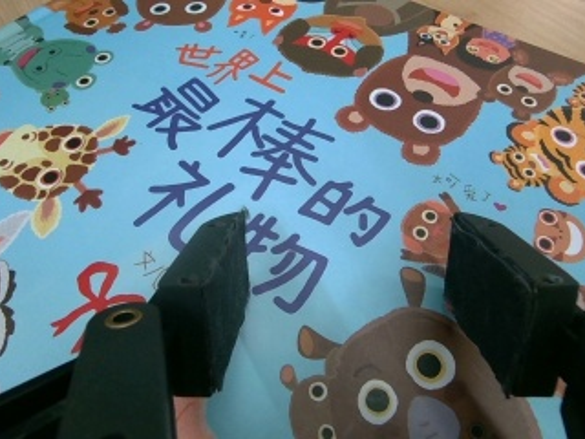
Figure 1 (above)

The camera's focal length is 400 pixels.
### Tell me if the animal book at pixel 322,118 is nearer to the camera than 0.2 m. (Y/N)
Y.

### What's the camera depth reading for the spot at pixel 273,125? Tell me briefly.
0.140 m from the camera.

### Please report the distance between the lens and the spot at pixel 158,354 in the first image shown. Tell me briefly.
I'd estimate 0.056 m.

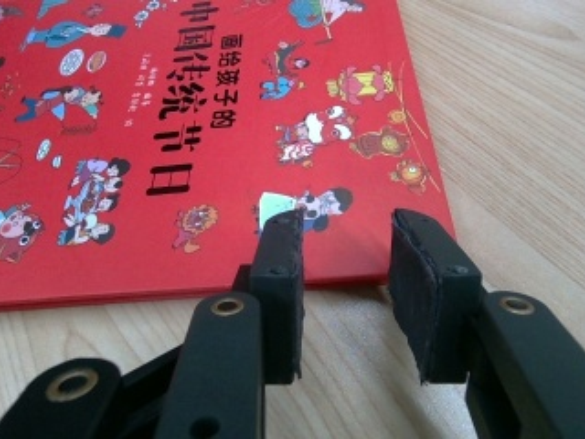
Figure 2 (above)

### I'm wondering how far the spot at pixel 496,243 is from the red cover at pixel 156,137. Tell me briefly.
About 0.124 m.

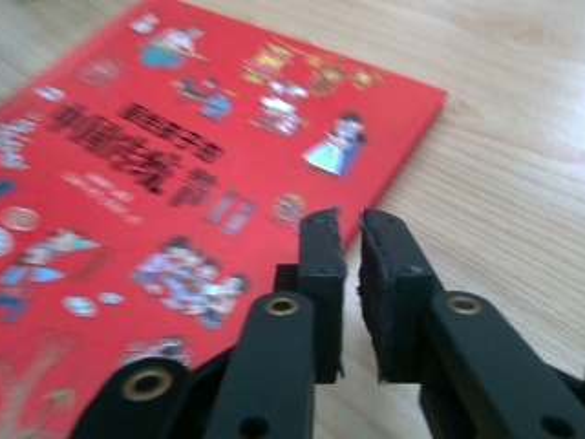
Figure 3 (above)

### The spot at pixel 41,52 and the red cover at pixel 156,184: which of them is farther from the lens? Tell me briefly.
The spot at pixel 41,52, it's more distant.

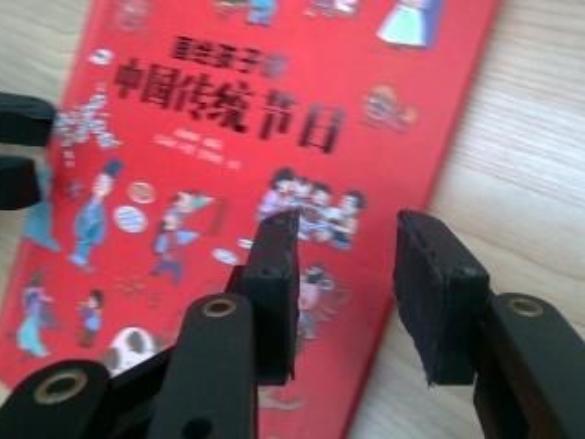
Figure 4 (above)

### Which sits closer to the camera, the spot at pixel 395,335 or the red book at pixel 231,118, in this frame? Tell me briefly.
The spot at pixel 395,335 is closest.

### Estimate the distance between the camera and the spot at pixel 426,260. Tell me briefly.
I'd estimate 0.073 m.

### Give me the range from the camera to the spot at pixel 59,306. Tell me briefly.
Somewhere near 0.186 m.

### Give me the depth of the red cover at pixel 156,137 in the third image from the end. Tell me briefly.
Looks like 0.150 m.

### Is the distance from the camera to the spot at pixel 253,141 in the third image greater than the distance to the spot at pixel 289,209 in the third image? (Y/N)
Y.

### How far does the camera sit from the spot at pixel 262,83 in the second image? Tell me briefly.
Depth: 0.156 m.

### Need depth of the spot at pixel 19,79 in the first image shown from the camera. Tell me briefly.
Its depth is about 0.158 m.

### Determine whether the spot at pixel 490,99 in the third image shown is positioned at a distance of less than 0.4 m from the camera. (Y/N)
Y.

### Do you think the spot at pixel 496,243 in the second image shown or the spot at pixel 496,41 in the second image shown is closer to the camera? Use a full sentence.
The spot at pixel 496,243 in the second image shown sits closer.

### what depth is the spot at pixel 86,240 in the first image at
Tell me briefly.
About 0.119 m.

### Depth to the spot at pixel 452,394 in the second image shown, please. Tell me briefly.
About 0.103 m.

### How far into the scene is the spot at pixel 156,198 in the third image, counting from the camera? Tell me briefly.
It's roughly 0.142 m from the lens.

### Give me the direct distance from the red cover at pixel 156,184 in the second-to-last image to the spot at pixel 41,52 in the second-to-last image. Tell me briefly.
Close to 0.148 m.

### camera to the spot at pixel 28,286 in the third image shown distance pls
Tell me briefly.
Roughly 0.137 m from the viewpoint.

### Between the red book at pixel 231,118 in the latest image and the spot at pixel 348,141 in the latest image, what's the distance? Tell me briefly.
Just about 0.051 m.

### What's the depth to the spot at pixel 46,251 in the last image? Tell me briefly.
Looks like 0.193 m.

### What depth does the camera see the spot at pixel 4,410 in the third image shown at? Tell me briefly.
That's 0.117 m.

